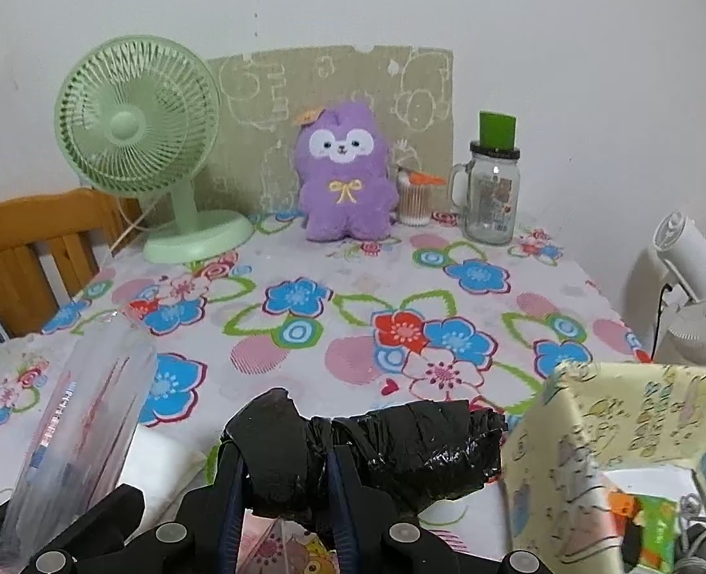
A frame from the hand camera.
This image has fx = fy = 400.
Query: How far into the scene is the green desk fan @ (141, 136), counting from the camera? In m, please.
Result: That's 0.386 m.
Query: Which is nearest the camera out of the crumpled black plastic bag roll @ (373, 457) and the purple plush toy @ (343, 171)?
Result: the crumpled black plastic bag roll
Query: Estimate the camera's range to the spot at (272, 288). In m, please.
Result: Its depth is about 0.437 m.
Query: Camera-wise, the green lid @ (498, 132) or the spot at (606, 203), which is closer?
Result: It looks like the green lid @ (498, 132) is nearer.
Query: Depth to the wooden headboard @ (0, 258), please. In m, please.
Result: Looks like 0.641 m.
